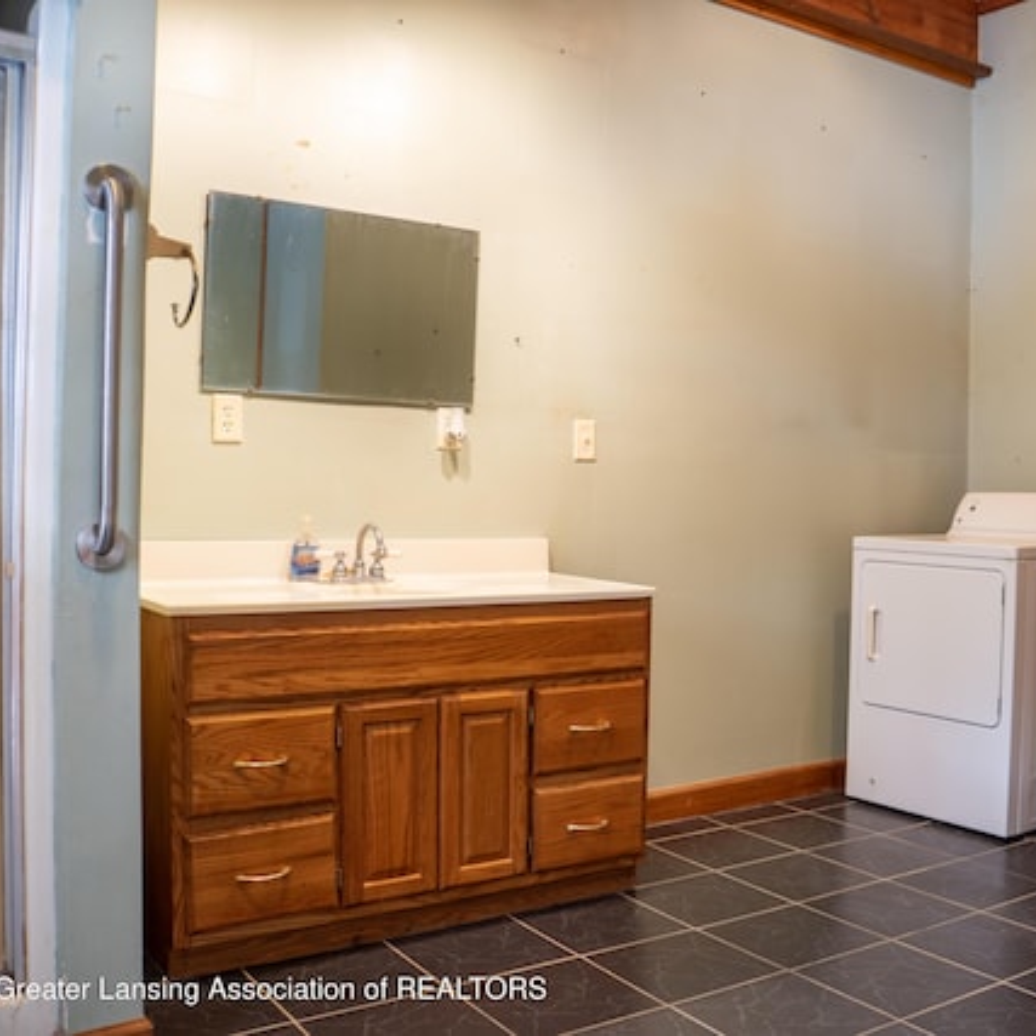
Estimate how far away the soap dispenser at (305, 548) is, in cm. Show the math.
Edges: (305, 516), (305, 580)
True span ≈ 15.9 cm
Span in pixels = 580 - 516 = 64 px
Focal length ≈ 1210 px
Depth = focal length × true span / span in pixels = 1210 × 15.9 / 64 = 300.6 cm
